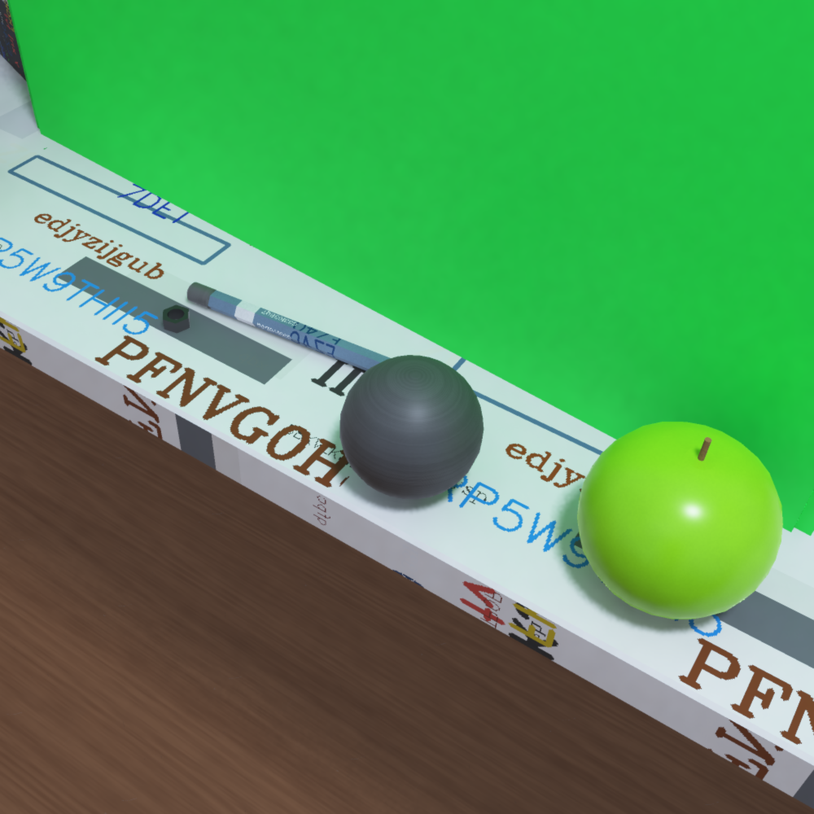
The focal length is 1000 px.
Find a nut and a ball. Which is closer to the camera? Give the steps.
Nut: pixel (179, 317), depth ≈ 51.6 cm
Ball: pixel (411, 426), depth ≈ 39.8 cm
Comparison: 39.8 < 51.6
Closer: ball
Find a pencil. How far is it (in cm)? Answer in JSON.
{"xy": [283, 326], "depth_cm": 50.3}
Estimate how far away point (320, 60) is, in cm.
45.2
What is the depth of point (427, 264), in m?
0.484
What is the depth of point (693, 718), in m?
0.388
